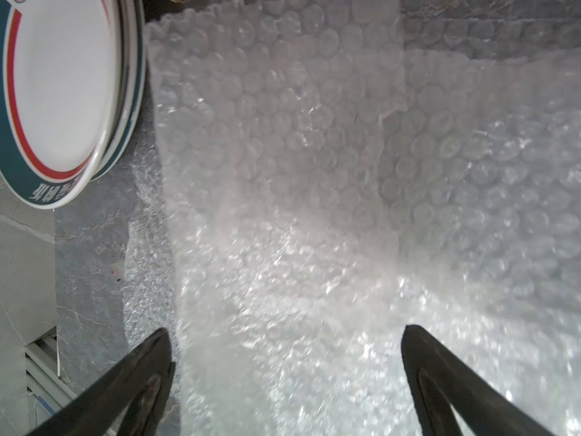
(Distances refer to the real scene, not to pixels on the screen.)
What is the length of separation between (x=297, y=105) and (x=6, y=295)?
1.467 feet

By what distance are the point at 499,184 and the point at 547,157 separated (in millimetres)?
18

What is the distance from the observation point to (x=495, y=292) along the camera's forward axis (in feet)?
0.39

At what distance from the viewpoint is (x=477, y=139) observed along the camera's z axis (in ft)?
0.36

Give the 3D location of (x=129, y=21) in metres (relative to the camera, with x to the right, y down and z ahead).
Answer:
(-0.103, -0.117, 0.150)

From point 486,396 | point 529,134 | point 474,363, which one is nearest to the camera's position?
point 486,396

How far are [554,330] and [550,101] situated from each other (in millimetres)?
93

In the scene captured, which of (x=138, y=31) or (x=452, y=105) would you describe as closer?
(x=452, y=105)

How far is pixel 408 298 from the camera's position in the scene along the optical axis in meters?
0.14

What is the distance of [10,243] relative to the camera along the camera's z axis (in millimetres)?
304

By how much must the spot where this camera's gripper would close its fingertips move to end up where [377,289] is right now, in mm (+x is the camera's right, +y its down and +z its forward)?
(51, -10, 44)

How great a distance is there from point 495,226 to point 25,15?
37.2 cm

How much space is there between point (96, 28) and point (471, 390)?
0.899 ft

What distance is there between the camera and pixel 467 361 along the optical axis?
128mm

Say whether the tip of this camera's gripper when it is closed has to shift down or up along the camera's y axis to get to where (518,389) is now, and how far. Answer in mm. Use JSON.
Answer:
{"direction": "down", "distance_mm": 29}

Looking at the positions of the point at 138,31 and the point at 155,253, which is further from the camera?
the point at 155,253

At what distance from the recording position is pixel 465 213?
0.12m

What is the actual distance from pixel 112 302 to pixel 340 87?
28.4 cm

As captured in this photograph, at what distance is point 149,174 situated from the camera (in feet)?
0.65

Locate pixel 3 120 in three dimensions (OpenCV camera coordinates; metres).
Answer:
(-0.268, -0.085, 0.220)

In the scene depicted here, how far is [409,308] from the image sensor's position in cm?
13.6

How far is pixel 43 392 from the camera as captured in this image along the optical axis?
0.35 metres

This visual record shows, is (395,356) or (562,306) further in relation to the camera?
(395,356)

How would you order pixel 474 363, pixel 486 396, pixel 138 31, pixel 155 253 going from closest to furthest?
pixel 486 396 < pixel 474 363 < pixel 138 31 < pixel 155 253

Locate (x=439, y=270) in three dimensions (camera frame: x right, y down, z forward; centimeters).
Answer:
(7.6, 2.5, 12.7)

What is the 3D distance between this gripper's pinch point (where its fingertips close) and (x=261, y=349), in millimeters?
90

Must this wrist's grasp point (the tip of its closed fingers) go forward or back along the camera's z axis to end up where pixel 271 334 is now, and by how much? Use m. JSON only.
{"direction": "forward", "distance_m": 0.074}
